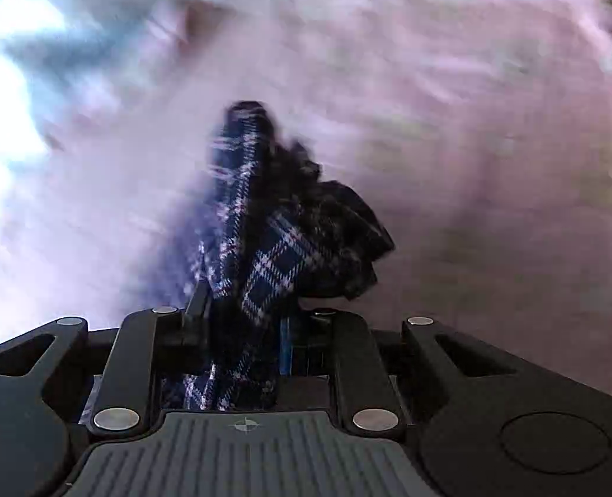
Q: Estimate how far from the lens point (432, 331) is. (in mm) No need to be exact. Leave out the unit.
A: 92
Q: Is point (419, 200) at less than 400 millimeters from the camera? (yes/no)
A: Yes.
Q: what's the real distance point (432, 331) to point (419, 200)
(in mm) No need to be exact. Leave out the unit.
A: 182
